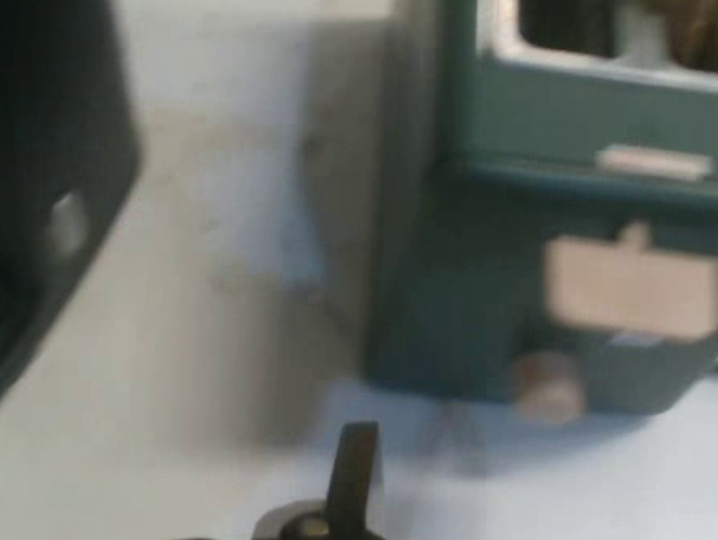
How far off is point (540, 438) from whoever took this picture? Measure in millimeters. Return JSON.
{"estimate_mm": 396}
Please verify whether the lens is less than 820 mm from point (280, 491). Return JSON.
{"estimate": true}
In this picture, how far from the camera is point (532, 398)? Measure in millimeters. Return JSON.
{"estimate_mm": 348}
